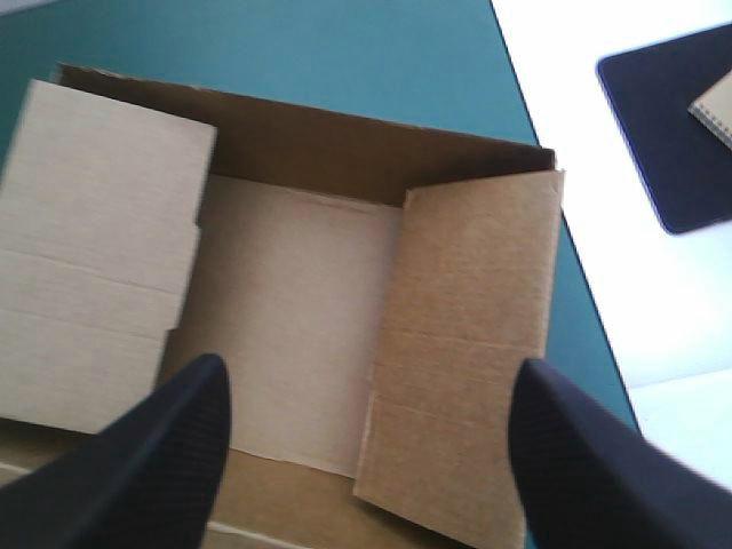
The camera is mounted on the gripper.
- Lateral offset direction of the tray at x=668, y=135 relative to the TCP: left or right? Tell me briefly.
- Hmm, right.
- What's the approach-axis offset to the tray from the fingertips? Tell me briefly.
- Still 342 millimeters.
